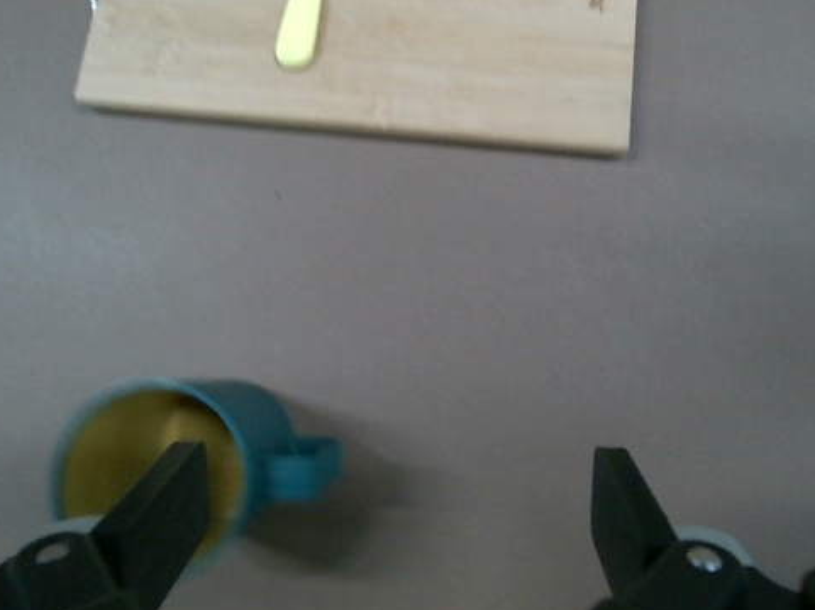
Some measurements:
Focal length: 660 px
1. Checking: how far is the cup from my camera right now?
approx. 0.294 m
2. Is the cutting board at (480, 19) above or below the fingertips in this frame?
above
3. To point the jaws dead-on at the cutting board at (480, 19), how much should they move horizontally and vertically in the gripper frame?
0.032 m to the right / 0.169 m up
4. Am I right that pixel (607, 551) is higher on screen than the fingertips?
no
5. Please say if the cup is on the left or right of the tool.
left
